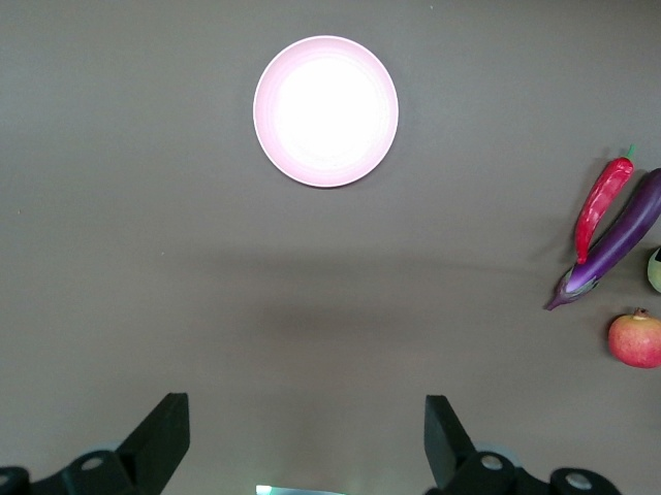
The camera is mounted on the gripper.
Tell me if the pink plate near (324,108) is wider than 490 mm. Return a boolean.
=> false
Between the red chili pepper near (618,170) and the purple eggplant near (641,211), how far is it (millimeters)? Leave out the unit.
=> 67
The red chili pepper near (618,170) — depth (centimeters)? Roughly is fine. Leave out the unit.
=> 55
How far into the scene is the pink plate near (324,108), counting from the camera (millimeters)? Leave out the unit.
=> 553
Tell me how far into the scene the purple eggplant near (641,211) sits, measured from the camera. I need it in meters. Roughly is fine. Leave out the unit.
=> 0.56
